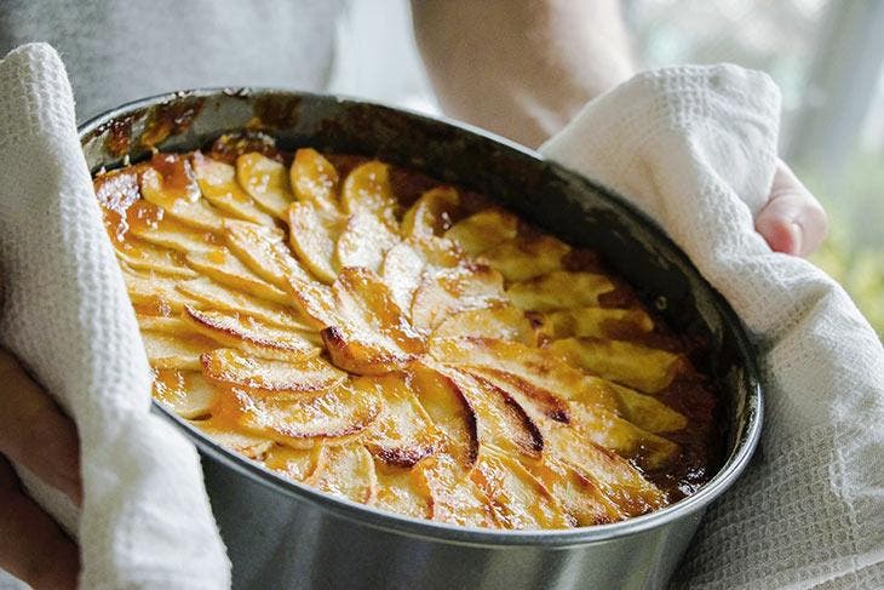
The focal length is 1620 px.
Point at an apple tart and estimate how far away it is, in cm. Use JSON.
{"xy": [405, 341], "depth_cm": 55.9}
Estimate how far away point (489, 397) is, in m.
0.55
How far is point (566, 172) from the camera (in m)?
0.63
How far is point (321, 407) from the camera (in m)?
0.51
